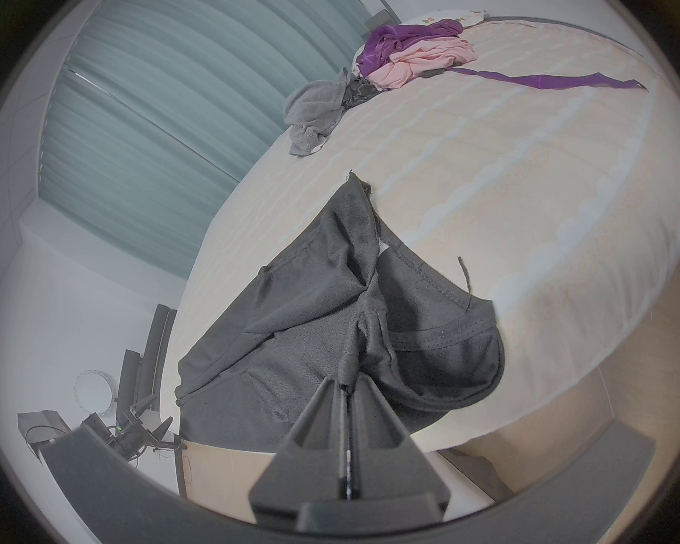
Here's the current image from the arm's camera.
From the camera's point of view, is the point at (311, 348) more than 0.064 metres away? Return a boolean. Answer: True
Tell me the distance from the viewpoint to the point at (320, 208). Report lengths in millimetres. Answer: 249 millimetres.
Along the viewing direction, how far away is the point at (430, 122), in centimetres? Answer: Its depth is about 18.5 centimetres.
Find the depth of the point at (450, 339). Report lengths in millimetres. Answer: Looks like 88 millimetres.
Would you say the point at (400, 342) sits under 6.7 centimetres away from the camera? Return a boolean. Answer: False
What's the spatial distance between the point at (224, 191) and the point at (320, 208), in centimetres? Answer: My estimate is 175.6 centimetres.
